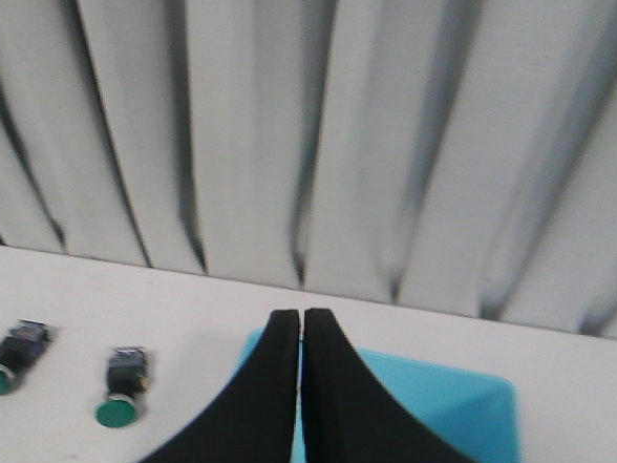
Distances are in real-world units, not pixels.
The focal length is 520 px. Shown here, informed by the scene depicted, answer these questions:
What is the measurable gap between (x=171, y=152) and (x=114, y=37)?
13.0 centimetres

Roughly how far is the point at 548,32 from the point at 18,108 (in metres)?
0.52

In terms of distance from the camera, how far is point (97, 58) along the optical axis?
466mm

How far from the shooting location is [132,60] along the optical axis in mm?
465

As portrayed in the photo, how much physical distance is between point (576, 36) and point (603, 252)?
0.23 metres

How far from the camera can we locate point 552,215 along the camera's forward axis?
0.52 meters

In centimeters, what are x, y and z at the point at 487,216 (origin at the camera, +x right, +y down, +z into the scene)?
(17.7, -1.5, 51.6)

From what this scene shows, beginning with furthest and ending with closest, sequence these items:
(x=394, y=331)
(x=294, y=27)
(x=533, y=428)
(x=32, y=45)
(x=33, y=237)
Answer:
(x=33, y=237)
(x=394, y=331)
(x=533, y=428)
(x=32, y=45)
(x=294, y=27)

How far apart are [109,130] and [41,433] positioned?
0.31m

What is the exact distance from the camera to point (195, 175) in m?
0.55

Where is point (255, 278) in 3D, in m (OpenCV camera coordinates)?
(-0.069, 0.061, 0.667)

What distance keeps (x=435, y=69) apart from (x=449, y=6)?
52 millimetres

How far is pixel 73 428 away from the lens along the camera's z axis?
1.689 feet

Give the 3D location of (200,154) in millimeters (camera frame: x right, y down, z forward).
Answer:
(-111, -79, 528)

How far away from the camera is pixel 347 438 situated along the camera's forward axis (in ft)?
0.22

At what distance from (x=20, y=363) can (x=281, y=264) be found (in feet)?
0.99

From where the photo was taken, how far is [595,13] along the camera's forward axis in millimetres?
381

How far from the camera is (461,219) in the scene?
20.70 inches

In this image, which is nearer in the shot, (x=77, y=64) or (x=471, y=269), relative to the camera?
(x=77, y=64)

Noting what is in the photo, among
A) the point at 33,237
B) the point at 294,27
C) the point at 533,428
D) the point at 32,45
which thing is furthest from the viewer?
the point at 33,237

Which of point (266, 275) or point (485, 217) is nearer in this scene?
point (485, 217)

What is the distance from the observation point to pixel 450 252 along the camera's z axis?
56.3 centimetres

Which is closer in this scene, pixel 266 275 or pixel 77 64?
pixel 77 64
